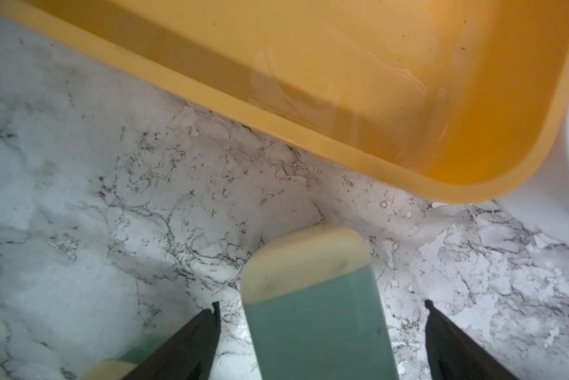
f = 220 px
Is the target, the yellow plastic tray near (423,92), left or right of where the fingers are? Right.
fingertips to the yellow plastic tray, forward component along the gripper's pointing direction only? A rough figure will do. ~12 centimetres.
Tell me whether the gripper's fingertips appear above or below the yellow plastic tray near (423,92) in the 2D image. Below.
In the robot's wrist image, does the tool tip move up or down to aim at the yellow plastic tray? Up.
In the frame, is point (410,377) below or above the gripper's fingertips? Below.
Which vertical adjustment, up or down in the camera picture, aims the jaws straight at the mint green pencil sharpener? Up.
